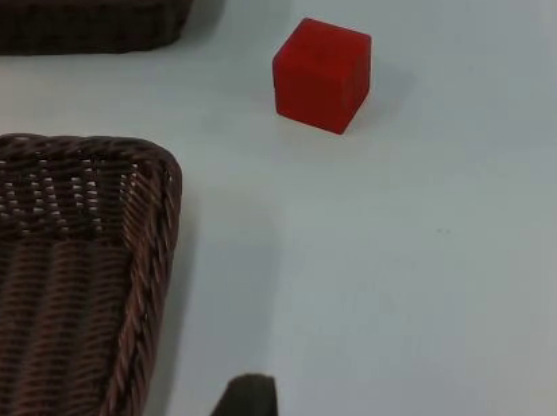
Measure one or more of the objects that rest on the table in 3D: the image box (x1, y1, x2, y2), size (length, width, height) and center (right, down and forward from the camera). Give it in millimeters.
1. red cube: [272, 19, 372, 135]; [52, 47, 48]; [31, -84, 539] mm

